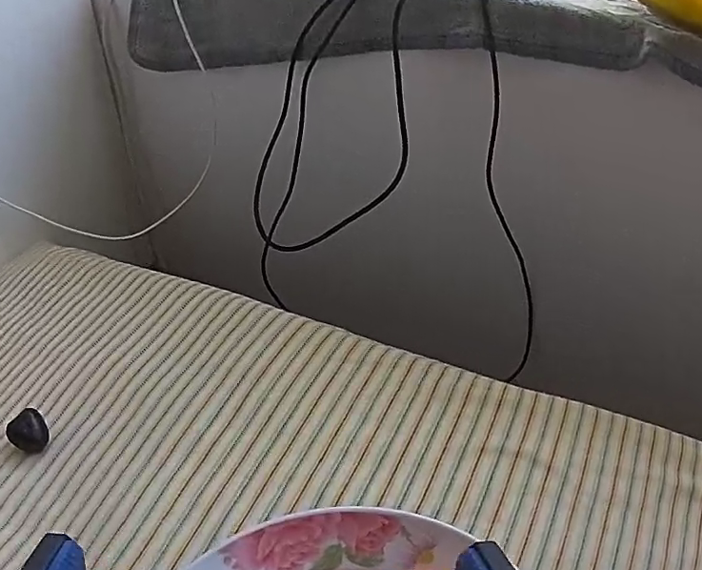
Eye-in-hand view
Operator: The spot at pixel 84,142 is how far from the camera?
1) 33 centimetres
2) 52 centimetres
Robot: 2
Operator: Report the depth value at the spot at pixel 408,219.
1) 28 centimetres
2) 17 centimetres
3) 77 centimetres
4) 47 centimetres
Robot: 4
Operator: how far apart the spot at pixel 84,142 and the spot at pixel 408,219
1) 22 centimetres
2) 32 centimetres
3) 46 centimetres
Robot: 2
